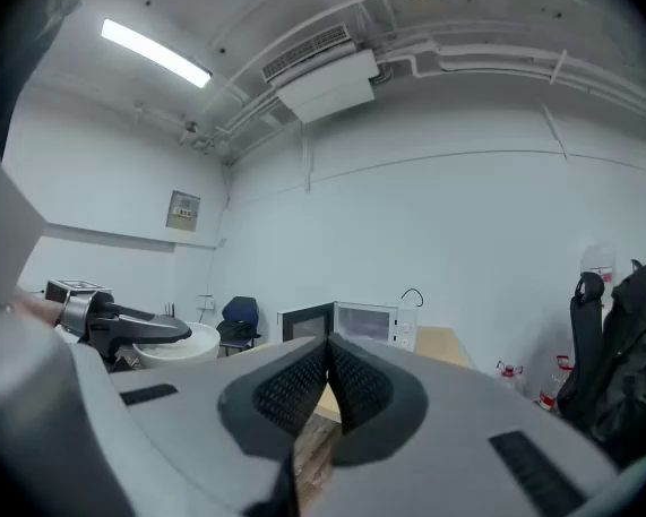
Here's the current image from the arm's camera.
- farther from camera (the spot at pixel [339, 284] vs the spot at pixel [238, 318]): spot at pixel [238, 318]
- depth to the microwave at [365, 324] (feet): 2.7
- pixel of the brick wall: No brick wall visible.
